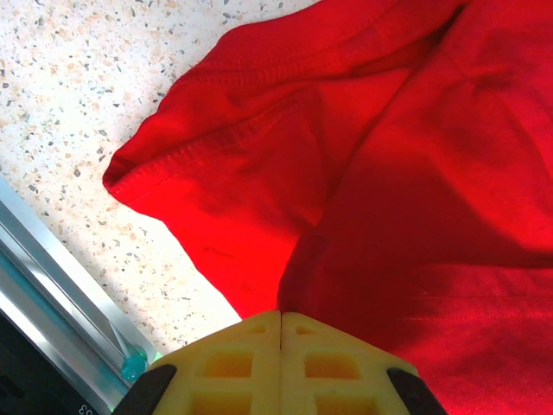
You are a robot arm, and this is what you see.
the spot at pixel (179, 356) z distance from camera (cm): 6.7
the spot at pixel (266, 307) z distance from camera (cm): 16.7
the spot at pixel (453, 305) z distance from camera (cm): 15.0
